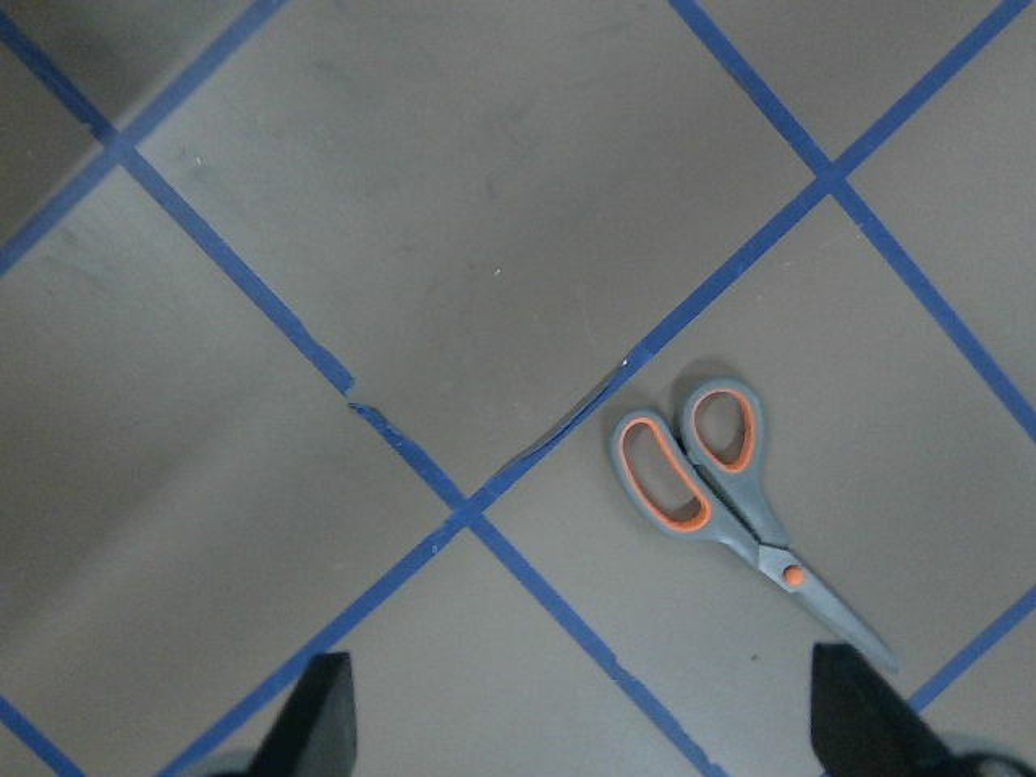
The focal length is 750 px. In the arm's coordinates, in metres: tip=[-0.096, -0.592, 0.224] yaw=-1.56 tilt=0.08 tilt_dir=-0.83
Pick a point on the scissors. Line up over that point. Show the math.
Scissors: pixel (729, 510)
Going straight down, the gripper lands at: (524, 487)
Gap right in the picture ≈ 0.099 m
Gap up in the picture ≈ -0.013 m
Picture right, in the arm's axes = (cos(yaw), sin(yaw)) = (cos(-1.56), sin(-1.56)) = (0.011, -1.000)
Picture up, in the arm's axes = (-sin(yaw), cos(yaw)) = (1.000, 0.011)
Move = gap right · picture right + gap up · picture up = 0.099 · (0.011, -1.000) + (-0.013) · (1.000, 0.011) = (-0.012, -0.099) m
Goal = tip + move = (-0.096, -0.592) + (-0.012, -0.099) = (-0.108, -0.691) m
Distance to move = √((-0.012)² + (-0.099)²) = 0.100 m
Lined up already (within 0.02 m)? 0.100 ≥ 0.02, so no
